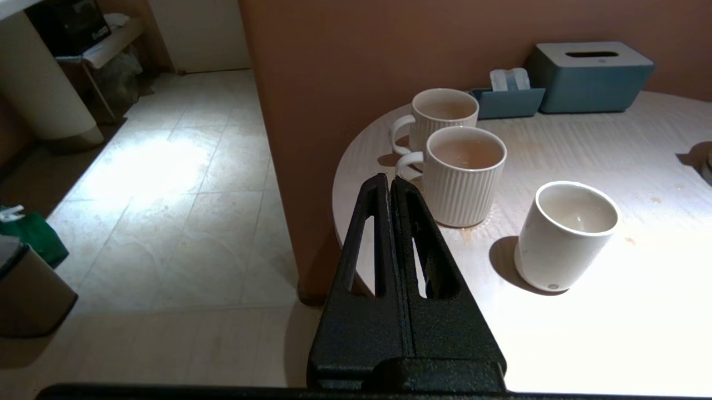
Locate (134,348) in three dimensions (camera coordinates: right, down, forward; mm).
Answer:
(-713, 459, 1156)

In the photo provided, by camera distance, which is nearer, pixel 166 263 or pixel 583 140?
pixel 583 140

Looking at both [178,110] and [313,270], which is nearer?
[313,270]

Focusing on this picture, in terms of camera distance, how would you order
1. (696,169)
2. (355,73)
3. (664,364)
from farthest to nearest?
1. (355,73)
2. (696,169)
3. (664,364)

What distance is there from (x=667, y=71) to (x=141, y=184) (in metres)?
1.92

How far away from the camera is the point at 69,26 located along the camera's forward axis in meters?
1.75

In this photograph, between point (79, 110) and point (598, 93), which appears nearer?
point (598, 93)

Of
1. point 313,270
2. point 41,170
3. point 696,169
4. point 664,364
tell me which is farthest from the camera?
point 41,170

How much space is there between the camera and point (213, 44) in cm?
245.3

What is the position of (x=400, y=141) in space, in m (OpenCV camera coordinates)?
(0.066, -0.097, 0.549)

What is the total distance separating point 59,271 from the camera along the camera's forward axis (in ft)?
4.50

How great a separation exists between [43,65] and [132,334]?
132.3 centimetres

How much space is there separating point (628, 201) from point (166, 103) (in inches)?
94.05

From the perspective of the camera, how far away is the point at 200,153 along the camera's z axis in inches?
72.48

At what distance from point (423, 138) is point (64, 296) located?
137.7 centimetres

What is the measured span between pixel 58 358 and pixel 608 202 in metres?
1.51

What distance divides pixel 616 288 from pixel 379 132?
0.41 m

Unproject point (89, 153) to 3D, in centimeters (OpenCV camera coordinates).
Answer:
(-139.4, -27.6, 187.6)

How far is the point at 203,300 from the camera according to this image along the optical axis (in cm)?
126.1

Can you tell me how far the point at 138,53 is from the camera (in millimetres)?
2425

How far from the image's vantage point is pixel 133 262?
1.39m

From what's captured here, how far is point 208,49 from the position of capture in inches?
97.44

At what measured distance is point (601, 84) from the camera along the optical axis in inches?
24.55
